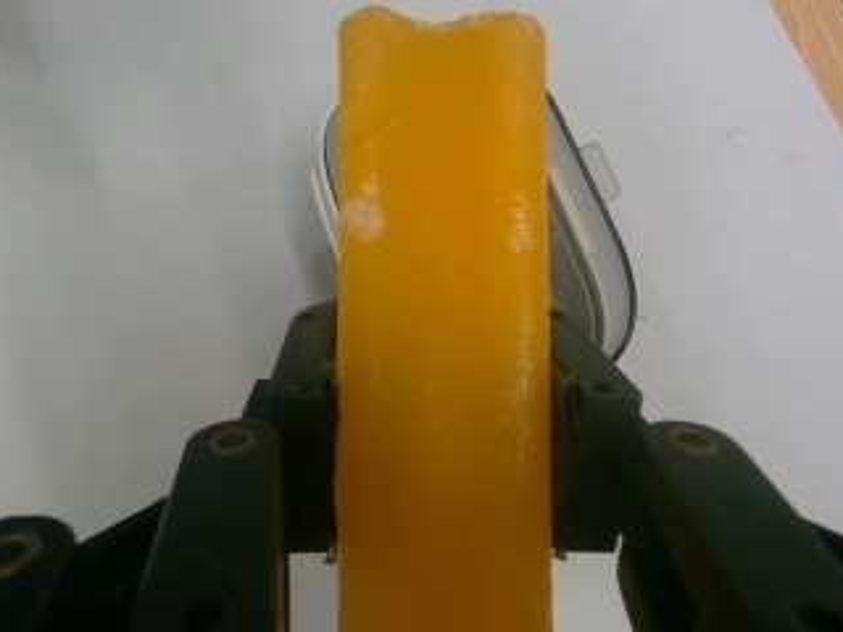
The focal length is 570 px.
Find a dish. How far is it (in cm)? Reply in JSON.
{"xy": [601, 248], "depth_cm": 18.5}
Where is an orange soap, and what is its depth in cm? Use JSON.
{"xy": [441, 317], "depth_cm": 7.9}
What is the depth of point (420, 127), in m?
0.080
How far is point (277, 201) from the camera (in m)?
0.241
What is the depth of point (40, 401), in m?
0.218
